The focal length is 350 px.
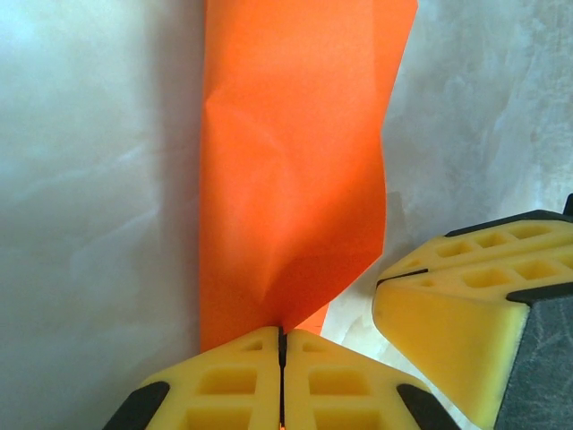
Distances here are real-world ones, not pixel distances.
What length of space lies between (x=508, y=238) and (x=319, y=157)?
68mm

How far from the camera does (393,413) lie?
56 mm

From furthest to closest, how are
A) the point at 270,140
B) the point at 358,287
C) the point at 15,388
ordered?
1. the point at 358,287
2. the point at 270,140
3. the point at 15,388

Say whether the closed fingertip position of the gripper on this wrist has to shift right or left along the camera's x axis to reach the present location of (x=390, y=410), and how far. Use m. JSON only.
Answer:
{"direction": "right", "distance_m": 0.017}

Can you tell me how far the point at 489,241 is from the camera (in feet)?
0.379

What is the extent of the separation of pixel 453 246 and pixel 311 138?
0.211 feet

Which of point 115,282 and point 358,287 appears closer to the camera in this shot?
point 115,282

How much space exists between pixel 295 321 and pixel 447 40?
133mm

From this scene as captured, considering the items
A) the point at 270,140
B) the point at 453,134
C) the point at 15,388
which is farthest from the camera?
the point at 453,134

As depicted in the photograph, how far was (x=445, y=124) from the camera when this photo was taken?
0.150 metres

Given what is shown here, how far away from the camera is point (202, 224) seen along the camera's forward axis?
0.081m

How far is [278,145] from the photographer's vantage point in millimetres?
86

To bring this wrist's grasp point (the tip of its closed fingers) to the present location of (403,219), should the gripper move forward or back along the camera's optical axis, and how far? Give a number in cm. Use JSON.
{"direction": "forward", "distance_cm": 4.1}

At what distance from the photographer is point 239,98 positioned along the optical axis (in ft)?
0.263

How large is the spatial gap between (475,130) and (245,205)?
13.9 cm

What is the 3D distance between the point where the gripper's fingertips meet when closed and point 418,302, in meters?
0.038

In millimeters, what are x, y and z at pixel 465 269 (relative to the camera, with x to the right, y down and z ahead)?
(53, 15, 100)

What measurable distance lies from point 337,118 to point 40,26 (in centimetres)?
6.6

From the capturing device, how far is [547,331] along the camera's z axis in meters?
0.078

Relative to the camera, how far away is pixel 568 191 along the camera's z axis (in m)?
0.275

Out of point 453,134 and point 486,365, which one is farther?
point 453,134

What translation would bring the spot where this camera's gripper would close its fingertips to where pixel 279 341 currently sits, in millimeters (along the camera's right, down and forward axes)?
(-1, -6, -13)

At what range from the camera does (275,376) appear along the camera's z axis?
67 millimetres

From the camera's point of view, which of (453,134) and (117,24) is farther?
(453,134)

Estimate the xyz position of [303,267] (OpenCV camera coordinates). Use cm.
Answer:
(0.6, 1.3, 9.4)

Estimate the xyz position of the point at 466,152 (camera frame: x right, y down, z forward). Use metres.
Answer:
(0.086, -0.030, 0.163)
